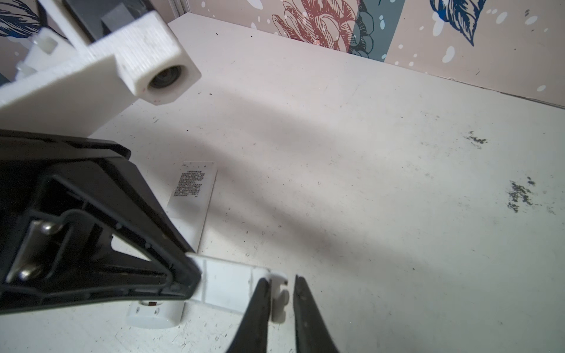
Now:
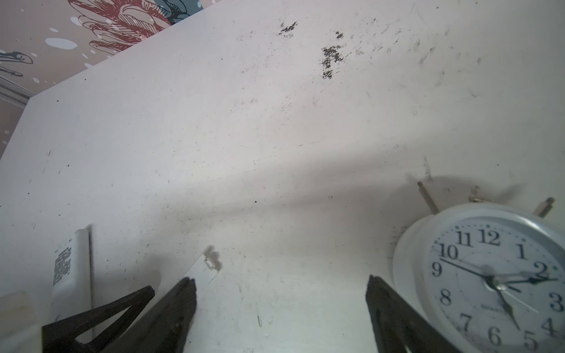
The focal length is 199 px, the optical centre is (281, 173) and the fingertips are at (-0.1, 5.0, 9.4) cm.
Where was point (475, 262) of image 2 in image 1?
out of view
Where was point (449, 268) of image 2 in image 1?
out of view
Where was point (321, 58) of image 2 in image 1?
[509, 188]
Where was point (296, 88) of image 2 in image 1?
[477, 196]
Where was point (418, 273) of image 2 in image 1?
out of view
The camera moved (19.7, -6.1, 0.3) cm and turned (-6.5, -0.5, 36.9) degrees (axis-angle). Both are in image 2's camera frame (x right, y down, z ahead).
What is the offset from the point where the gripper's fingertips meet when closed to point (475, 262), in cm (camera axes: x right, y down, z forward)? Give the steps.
Match in image 1: out of view, so can't triangulate
Estimated depth ~ 10.9 cm
Right of the camera ~ 10.7 cm
Down from the camera ~ 4.6 cm
From the fingertips = (right, down, depth) - fingertips = (10.7, 4.6, 10.9) - (-0.1, 5.0, 9.4) = (10.8, -0.4, 1.5) cm
Between the fingers? no
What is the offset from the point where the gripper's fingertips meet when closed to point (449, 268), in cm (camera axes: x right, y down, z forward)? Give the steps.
Match in image 1: out of view, so can't triangulate
Estimated depth ~ 11.1 cm
Right of the camera ~ 9.4 cm
Down from the camera ~ 5.0 cm
From the fingertips = (right, down, depth) - fingertips = (9.4, 5.0, 11.1) - (-0.1, 5.0, 9.4) = (9.5, 0.0, 1.7) cm
Between the fingers? no
